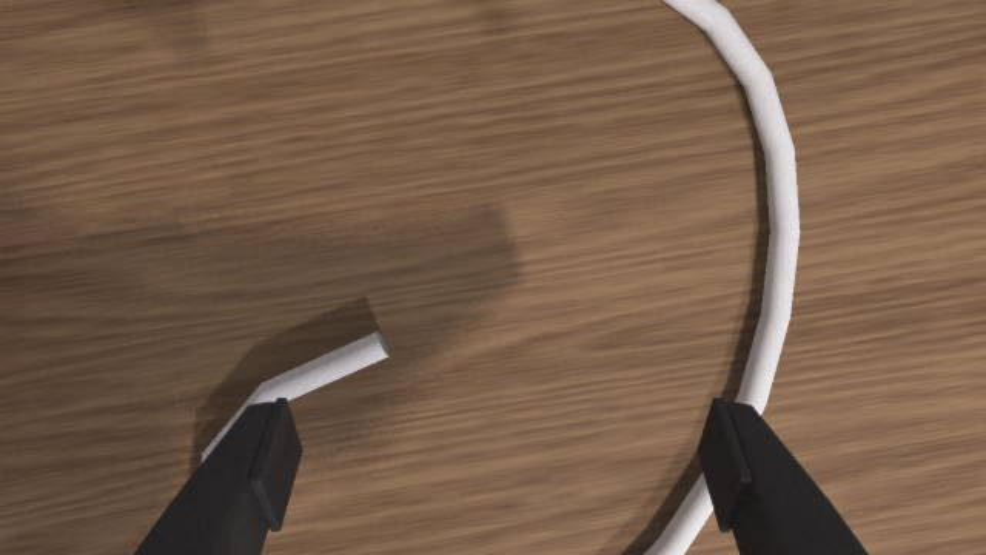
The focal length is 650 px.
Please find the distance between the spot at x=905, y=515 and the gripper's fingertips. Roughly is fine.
Approximately 13cm.
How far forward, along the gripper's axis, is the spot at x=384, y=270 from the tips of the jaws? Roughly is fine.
Approximately 6cm.
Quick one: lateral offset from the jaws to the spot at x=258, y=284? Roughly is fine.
6cm to the left.
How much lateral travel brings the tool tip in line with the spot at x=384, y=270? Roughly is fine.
3cm to the left.
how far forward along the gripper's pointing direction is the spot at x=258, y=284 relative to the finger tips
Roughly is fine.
Approximately 5cm.
